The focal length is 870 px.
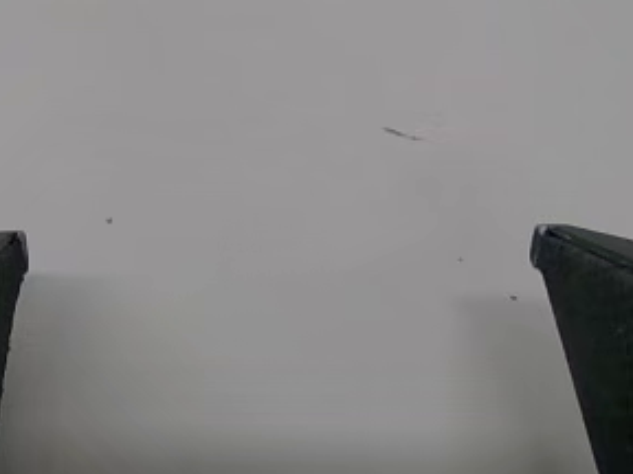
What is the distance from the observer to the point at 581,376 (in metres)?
0.10

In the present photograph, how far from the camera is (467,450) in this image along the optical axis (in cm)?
11.6

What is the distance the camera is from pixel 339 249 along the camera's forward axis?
0.430ft

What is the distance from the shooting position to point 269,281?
4.94 inches

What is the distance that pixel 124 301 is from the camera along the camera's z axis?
0.382 ft

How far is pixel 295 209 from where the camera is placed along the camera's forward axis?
0.440 feet

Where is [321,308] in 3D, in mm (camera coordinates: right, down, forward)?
(1, 10, 125)

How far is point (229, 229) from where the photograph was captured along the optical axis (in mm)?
129

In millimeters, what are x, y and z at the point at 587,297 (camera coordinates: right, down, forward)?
(28, 6, 94)

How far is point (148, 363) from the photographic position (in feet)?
0.37

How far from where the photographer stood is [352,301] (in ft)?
0.41
